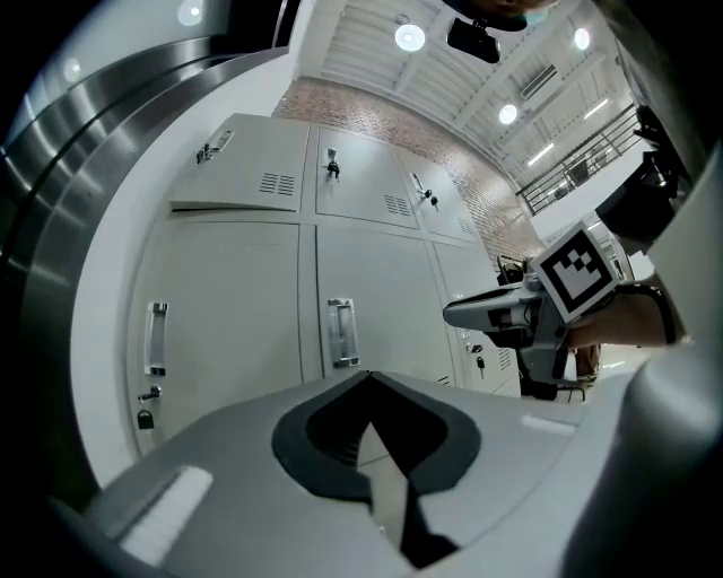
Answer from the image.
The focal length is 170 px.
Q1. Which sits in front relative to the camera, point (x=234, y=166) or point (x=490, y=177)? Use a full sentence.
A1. Of point (x=234, y=166) and point (x=490, y=177), the lower depth value goes to point (x=234, y=166).

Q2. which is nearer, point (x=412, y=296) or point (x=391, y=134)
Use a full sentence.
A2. Out of point (x=412, y=296) and point (x=391, y=134), closest to the camera is point (x=412, y=296).

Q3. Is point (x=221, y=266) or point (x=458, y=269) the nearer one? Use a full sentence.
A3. Out of point (x=221, y=266) and point (x=458, y=269), closest to the camera is point (x=221, y=266).

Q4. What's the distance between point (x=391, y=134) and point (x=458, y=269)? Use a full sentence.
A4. Between point (x=391, y=134) and point (x=458, y=269), the distance is 1.976 meters.

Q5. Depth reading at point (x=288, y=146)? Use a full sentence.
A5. The range from the camera to point (x=288, y=146) is 0.349 meters.

